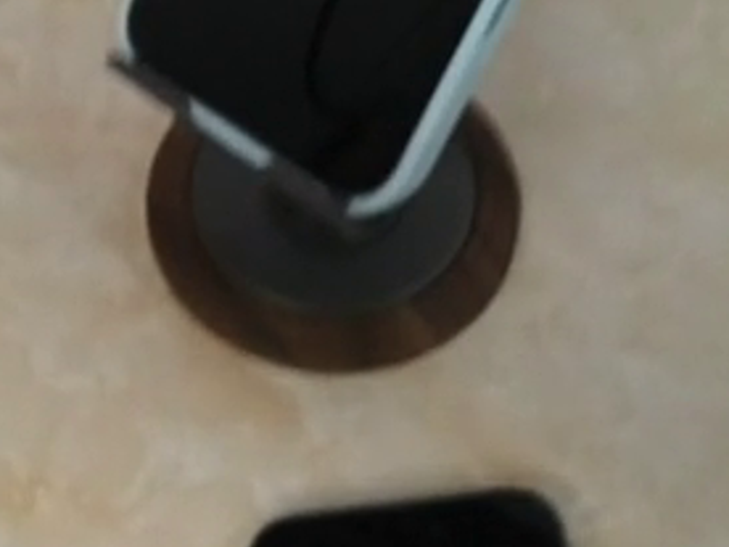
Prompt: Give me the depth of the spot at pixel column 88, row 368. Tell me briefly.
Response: 31.8 centimeters from the camera.

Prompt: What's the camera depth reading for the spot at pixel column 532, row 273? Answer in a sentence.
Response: I'd estimate 33.7 centimeters.

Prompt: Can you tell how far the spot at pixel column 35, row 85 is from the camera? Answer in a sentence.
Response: It's roughly 35.6 centimeters from the lens.

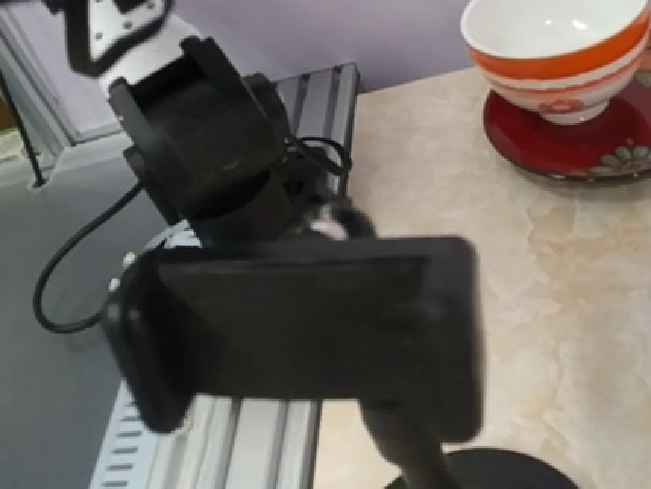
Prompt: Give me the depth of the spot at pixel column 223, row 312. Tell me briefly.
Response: 15.6 centimeters from the camera.

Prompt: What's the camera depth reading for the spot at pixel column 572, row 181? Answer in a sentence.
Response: I'd estimate 46.0 centimeters.

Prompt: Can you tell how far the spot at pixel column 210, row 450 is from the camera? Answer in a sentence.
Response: It's roughly 40.9 centimeters from the lens.

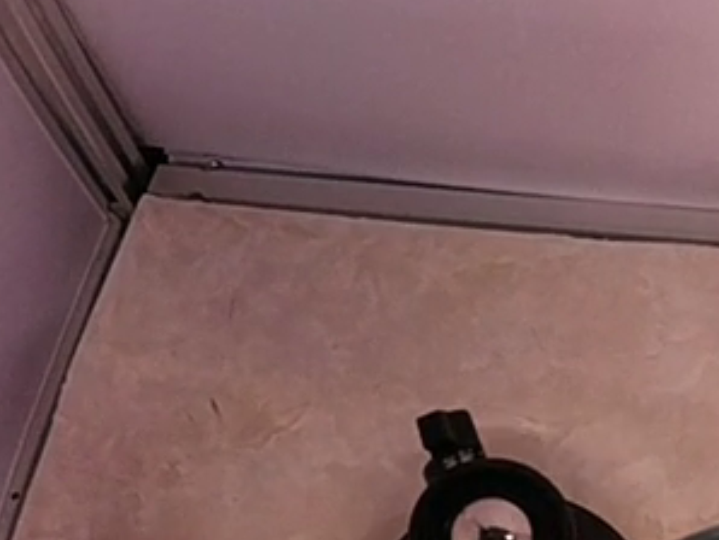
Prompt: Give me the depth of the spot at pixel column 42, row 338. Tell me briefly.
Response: 48.3 centimeters from the camera.

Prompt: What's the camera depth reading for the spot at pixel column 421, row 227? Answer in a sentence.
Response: I'd estimate 44.4 centimeters.

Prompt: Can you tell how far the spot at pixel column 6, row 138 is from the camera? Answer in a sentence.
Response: It's roughly 43.7 centimeters from the lens.

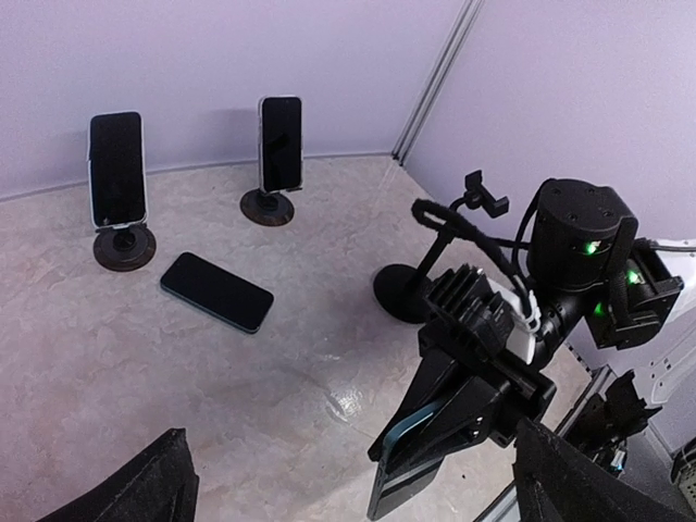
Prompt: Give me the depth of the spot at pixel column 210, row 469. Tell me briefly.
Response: 33.4 centimeters from the camera.

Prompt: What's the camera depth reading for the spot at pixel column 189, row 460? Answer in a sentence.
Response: I'd estimate 9.4 centimeters.

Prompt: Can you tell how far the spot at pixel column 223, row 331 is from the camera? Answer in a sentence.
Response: It's roughly 45.4 centimeters from the lens.

